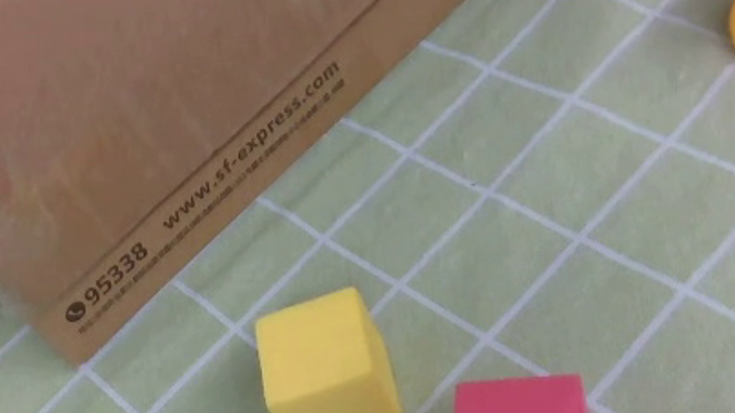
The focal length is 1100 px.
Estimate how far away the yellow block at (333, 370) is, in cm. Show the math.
Physical span ≈ 4.3 cm
Edge pixels: (263, 394), (386, 353)
Span in pixels = sqrt((386 - 263)^2 + (394 - 353)^2) = 130 px
Distance = focal length * physical span / span in pixels = 1100 * 4.3 / 130 = 36.4 cm
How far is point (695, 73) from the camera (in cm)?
39.6
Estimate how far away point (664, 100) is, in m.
0.394
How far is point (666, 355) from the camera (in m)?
0.337
